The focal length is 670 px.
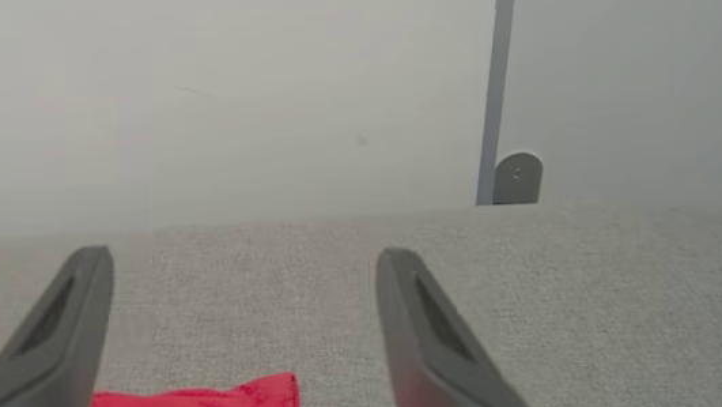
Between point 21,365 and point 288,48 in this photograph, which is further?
point 288,48

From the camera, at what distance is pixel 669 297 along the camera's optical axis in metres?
0.336

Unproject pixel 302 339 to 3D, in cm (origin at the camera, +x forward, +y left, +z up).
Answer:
(29.7, 2.6, -6.0)

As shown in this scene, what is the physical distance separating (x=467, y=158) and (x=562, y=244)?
229 mm

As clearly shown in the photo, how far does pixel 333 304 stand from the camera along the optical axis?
0.319 meters

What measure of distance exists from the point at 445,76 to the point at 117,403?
385mm

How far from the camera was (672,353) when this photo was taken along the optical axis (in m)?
0.303

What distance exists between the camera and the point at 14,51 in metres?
0.497

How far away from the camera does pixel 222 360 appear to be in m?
0.283

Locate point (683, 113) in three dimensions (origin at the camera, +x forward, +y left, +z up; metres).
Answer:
(0.658, -0.284, 0.082)

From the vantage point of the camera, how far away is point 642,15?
23.82 inches

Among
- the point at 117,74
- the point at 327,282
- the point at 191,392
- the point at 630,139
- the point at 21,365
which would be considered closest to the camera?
the point at 21,365

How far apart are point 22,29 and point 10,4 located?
20 mm

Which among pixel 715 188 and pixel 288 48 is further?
pixel 715 188

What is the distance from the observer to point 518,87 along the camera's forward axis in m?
0.626

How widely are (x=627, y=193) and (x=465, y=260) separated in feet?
1.295

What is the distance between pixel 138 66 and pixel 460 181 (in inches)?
11.47

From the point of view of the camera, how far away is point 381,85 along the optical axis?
55.0 cm

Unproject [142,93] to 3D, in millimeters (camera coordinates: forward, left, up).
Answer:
(529, 180, 92)

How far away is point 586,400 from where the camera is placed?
0.908ft

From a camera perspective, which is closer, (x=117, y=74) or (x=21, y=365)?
(x=21, y=365)

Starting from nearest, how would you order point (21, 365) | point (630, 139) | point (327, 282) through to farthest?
point (21, 365), point (327, 282), point (630, 139)

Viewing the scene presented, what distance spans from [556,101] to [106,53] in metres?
0.395
